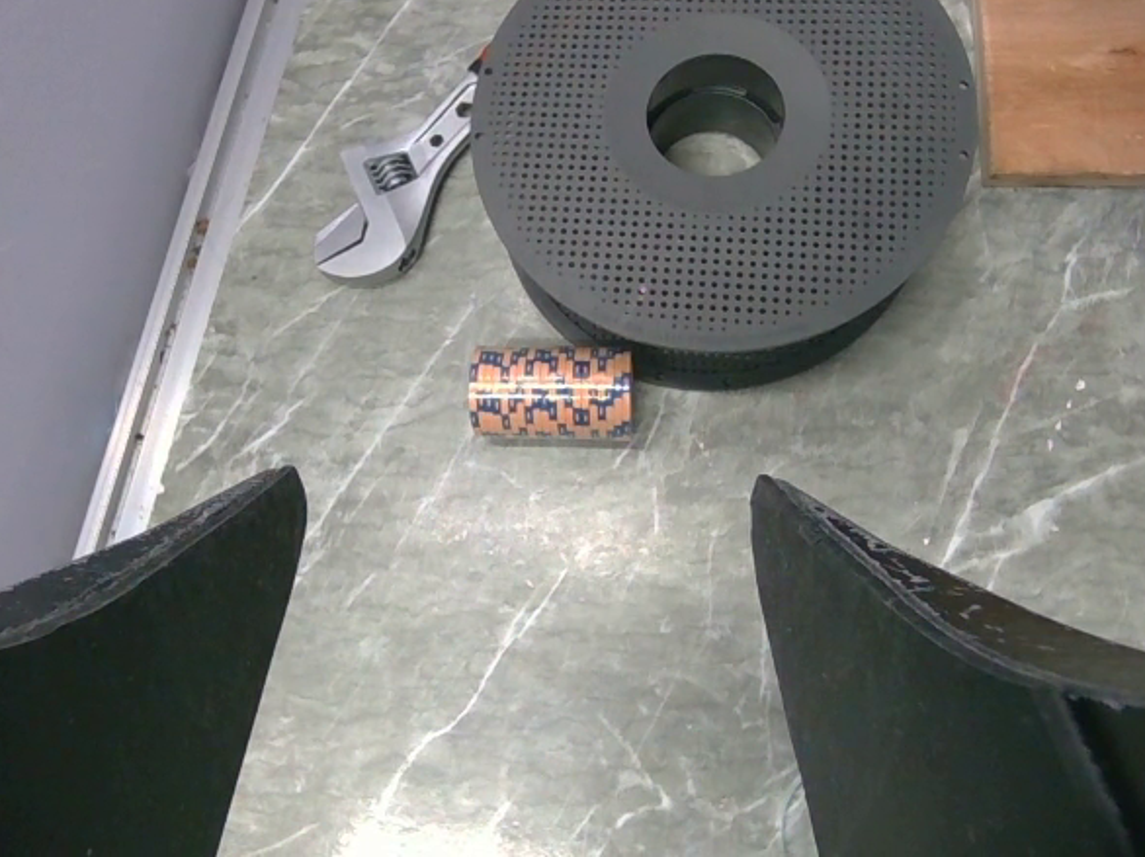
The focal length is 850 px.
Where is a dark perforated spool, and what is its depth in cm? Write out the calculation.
Position in the image: (729, 272)
Edge pixels: (473, 153), (972, 153)
Size in pixels = 972 - 473 = 499 px
Actual size ≈ 19.4 cm
Distance = focal length × actual size / size in pixels = 850 × 19.4 / 499 = 33.0 cm
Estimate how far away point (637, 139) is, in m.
0.338
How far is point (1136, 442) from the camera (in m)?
0.350
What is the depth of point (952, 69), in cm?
32.8
